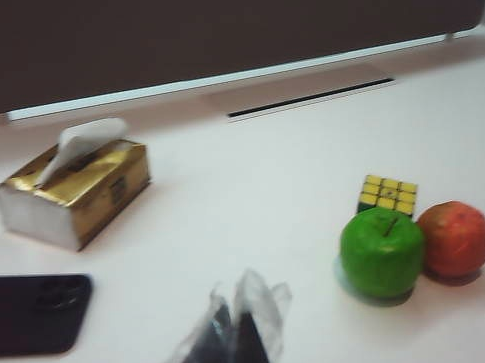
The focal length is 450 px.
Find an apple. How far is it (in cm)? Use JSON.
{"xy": [382, 242], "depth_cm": 41.1}
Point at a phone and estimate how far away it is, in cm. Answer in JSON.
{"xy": [0, 315], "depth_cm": 39.3}
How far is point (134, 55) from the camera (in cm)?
74.6
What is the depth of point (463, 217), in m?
0.44
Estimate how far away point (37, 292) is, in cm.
41.4
